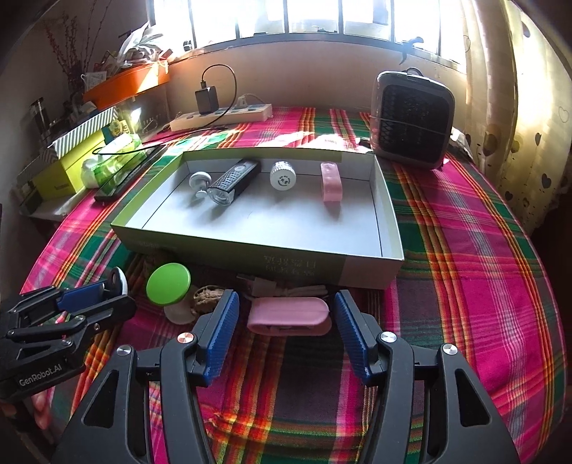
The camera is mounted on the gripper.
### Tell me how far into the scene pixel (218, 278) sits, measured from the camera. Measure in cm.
That's 16.1 cm.

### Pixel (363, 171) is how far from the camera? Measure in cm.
About 22.8 cm from the camera.

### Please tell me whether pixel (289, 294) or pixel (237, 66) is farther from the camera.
I'd go with pixel (237, 66).

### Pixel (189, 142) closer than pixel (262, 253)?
no

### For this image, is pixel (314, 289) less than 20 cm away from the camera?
yes

